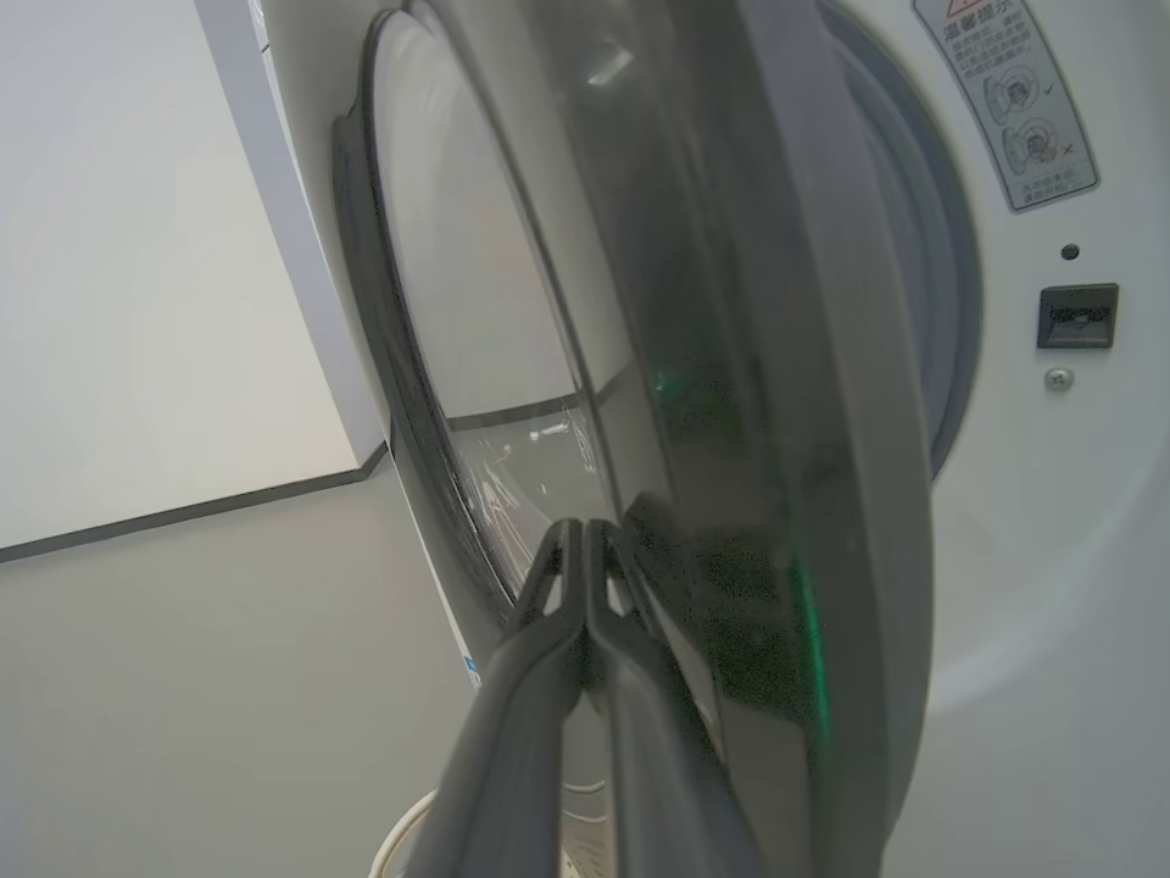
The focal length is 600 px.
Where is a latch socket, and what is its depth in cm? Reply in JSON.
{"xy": [1079, 315], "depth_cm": 18.5}
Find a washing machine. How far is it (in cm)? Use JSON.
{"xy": [1127, 524], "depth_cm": 19.0}
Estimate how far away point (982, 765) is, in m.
0.252
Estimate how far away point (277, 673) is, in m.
0.847
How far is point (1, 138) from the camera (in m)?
1.189
